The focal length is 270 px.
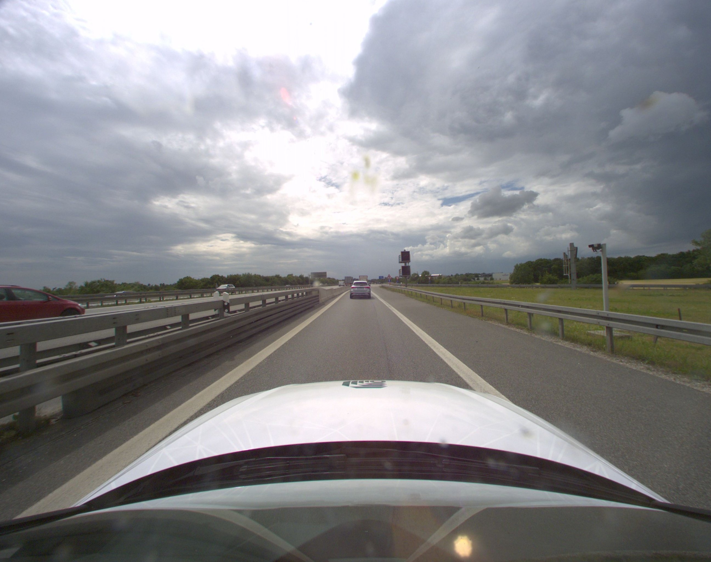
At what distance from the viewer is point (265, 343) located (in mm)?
6681

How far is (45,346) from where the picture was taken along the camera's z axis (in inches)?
116

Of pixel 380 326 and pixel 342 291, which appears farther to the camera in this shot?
pixel 342 291

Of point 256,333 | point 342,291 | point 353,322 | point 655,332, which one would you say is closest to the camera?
point 655,332

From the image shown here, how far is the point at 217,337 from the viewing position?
5820 mm

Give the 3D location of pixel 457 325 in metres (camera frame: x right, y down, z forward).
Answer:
(3.26, 1.51, 8.92)

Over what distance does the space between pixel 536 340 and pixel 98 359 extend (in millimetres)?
7976

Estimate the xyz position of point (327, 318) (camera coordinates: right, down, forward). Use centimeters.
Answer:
(-136, 160, 1116)

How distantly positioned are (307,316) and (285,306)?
1452 millimetres

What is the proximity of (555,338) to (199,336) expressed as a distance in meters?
8.42

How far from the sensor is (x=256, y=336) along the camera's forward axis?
7578 millimetres

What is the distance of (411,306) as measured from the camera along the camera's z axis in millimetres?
16115

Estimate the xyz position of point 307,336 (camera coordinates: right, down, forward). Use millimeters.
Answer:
(-1503, 1602, 7583)

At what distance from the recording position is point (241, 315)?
21.9 feet

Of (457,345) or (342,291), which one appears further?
(342,291)

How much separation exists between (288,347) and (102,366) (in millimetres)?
3449

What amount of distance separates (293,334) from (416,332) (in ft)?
11.8

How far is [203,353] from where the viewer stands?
17.5 feet

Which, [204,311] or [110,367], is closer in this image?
[110,367]

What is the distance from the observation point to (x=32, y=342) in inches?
104

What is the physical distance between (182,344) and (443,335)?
592cm

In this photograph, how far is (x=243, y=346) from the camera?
6.40 metres

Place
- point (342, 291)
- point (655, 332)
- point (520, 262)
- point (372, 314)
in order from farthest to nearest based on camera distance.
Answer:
1. point (520, 262)
2. point (342, 291)
3. point (372, 314)
4. point (655, 332)
